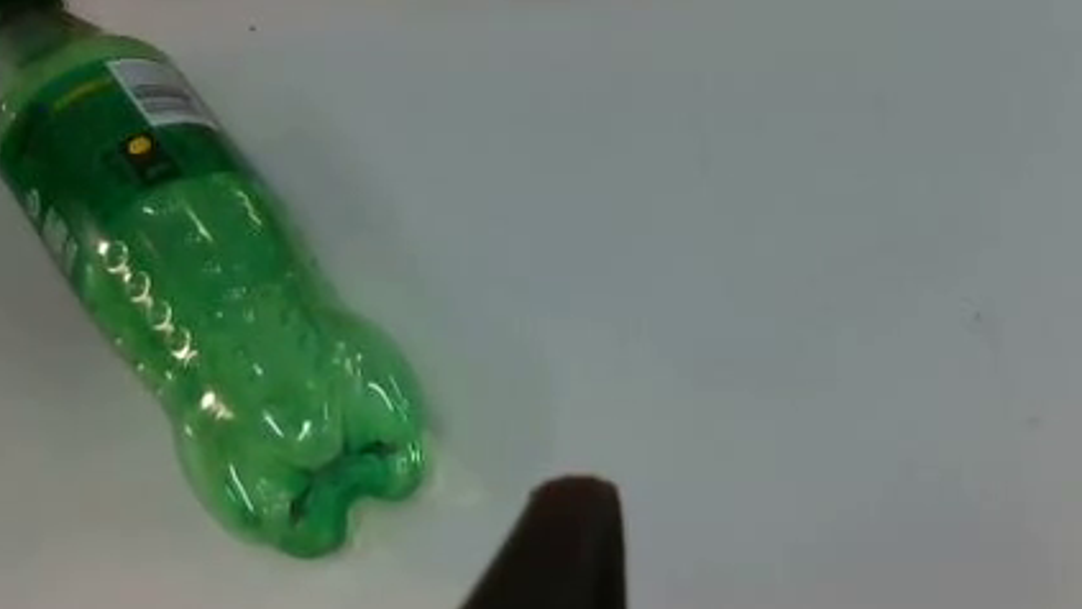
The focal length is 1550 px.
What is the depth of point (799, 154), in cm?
50.4
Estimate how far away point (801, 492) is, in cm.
42.7
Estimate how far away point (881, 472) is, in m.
0.43
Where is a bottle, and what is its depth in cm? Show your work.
Pixel: (292, 405)
Edge pixels: (85, 302), (266, 191)
Size in pixels = sqrt((266 - 85)^2 + (302 - 191)^2) = 212 px
Actual size: about 5.7 cm
Depth = focal length * actual size / size in pixels = 1550 * 5.7 / 212 = 41.7 cm
